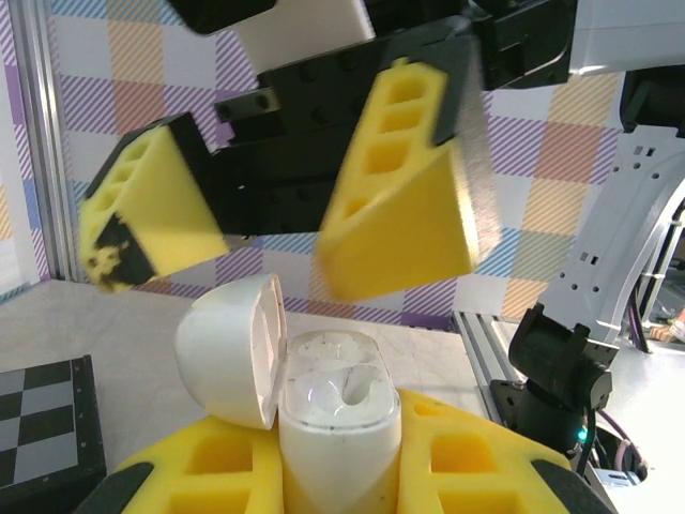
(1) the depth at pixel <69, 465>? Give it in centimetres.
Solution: 32.9 centimetres
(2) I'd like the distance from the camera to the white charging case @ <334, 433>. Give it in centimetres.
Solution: 5.8 centimetres
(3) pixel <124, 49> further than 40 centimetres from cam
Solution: Yes
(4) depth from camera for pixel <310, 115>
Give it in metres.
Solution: 0.153 metres
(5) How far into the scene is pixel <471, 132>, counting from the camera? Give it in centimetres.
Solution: 9.3 centimetres
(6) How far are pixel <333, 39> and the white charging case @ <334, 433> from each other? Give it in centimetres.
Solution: 12.8 centimetres
